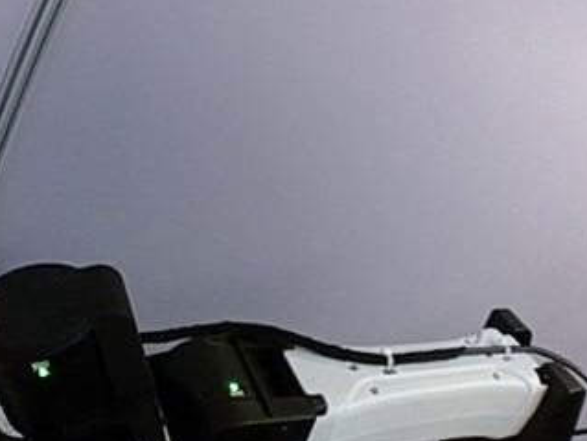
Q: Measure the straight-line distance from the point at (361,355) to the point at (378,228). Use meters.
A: 0.413 m
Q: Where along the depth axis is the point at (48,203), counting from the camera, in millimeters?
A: 845 mm
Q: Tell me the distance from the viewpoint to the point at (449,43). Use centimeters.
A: 69.5 cm
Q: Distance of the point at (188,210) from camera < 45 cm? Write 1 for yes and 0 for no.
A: 0
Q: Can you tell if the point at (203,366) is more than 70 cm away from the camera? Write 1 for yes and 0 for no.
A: 0
